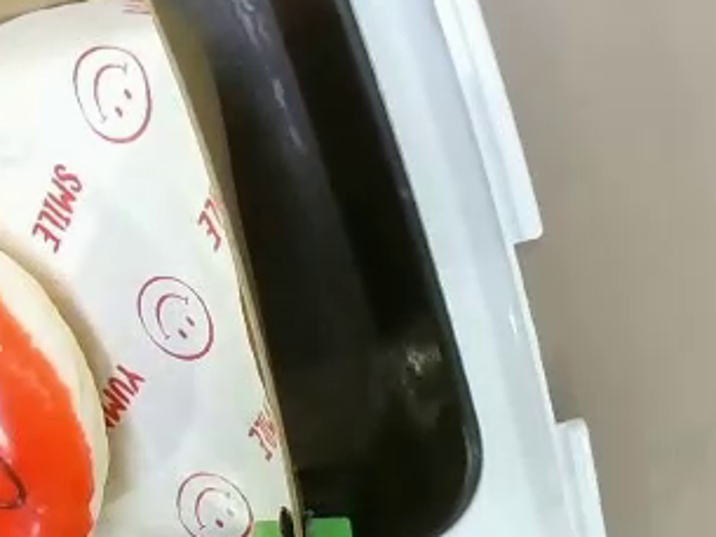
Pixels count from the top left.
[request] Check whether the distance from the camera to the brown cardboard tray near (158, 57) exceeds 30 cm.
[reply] Nope
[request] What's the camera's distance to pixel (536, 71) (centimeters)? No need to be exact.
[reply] 41
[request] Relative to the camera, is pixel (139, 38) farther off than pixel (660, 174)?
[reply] Nope
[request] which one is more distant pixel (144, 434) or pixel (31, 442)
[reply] pixel (144, 434)
